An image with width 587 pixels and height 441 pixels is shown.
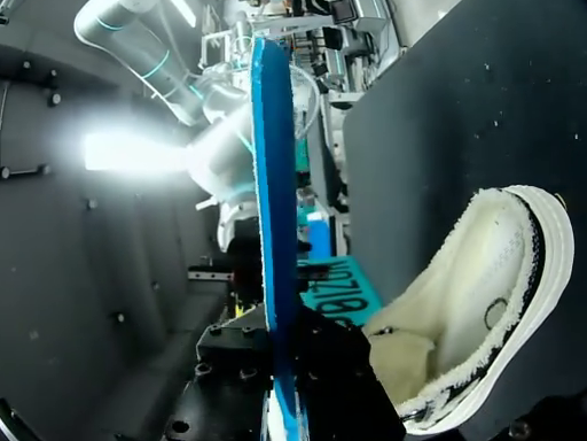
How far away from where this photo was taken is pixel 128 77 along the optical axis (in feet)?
6.964

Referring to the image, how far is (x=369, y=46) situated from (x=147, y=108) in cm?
287.2

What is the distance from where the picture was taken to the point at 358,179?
0.545 meters

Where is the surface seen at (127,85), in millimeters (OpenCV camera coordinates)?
(-2042, -1690, 2146)

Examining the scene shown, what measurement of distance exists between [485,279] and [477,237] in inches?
1.25

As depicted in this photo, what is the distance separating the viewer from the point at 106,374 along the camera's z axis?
1.777 m

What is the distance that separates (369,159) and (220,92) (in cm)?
34.9

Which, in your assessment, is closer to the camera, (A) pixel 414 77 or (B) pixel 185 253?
(A) pixel 414 77

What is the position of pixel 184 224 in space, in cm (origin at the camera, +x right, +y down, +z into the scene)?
(-194.1, 7.4, 400.6)

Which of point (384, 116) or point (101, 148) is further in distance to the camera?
point (101, 148)

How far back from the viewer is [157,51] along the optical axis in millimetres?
385

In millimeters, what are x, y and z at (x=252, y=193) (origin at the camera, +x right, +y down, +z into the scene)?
(-60, -40, 355)

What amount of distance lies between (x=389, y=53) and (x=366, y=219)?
1.620 m

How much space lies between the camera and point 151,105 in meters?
2.734

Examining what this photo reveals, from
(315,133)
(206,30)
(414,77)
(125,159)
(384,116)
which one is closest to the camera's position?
(414,77)

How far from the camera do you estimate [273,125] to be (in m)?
0.068

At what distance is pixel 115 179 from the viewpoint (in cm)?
228.6

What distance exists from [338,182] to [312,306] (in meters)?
0.916

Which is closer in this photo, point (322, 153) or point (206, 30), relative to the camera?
point (322, 153)

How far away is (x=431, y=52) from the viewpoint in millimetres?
168

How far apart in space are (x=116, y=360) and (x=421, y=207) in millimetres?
3421

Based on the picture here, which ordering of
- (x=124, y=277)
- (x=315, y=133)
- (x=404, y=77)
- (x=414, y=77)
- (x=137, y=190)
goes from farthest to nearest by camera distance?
(x=137, y=190)
(x=124, y=277)
(x=315, y=133)
(x=404, y=77)
(x=414, y=77)

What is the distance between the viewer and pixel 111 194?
225.0cm
